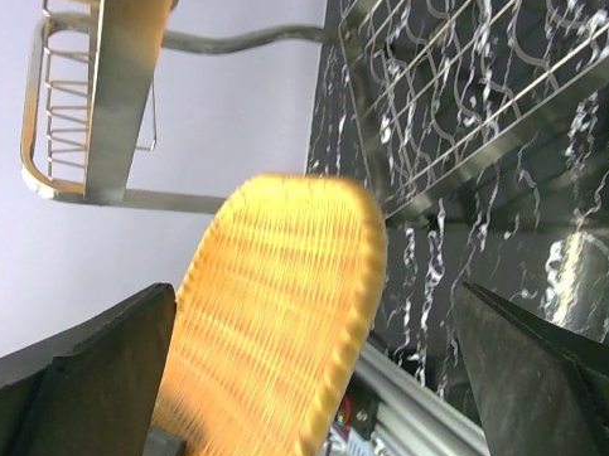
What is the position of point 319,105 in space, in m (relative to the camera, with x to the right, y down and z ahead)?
(0.027, -0.213, 0.853)

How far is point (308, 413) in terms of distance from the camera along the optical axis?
0.612ft

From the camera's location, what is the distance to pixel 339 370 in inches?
7.40

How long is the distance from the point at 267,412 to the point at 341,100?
0.629 metres

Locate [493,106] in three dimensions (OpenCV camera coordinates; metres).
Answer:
(0.190, -0.123, 0.489)

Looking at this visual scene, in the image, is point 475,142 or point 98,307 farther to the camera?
point 98,307

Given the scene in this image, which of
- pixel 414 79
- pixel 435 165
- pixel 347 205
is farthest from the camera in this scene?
pixel 414 79

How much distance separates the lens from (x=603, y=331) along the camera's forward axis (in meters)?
0.376

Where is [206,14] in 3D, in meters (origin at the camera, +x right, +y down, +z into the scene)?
(-0.168, -0.367, 0.846)

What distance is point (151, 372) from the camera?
4.95 inches

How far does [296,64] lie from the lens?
3.046ft

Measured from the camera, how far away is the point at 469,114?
520 mm

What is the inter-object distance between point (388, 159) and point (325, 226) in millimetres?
435

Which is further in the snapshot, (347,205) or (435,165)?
(435,165)

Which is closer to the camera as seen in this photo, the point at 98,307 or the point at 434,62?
the point at 434,62

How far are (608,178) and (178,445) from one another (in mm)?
361

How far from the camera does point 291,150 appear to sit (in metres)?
0.951

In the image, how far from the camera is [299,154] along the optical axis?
922 mm

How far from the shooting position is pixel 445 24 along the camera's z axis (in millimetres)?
561

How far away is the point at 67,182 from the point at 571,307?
43.4 centimetres

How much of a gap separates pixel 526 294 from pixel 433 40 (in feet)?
1.043

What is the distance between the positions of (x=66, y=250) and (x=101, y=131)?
0.583 meters

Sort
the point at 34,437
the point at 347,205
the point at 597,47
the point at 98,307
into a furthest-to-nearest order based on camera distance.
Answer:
the point at 98,307 > the point at 597,47 > the point at 347,205 > the point at 34,437
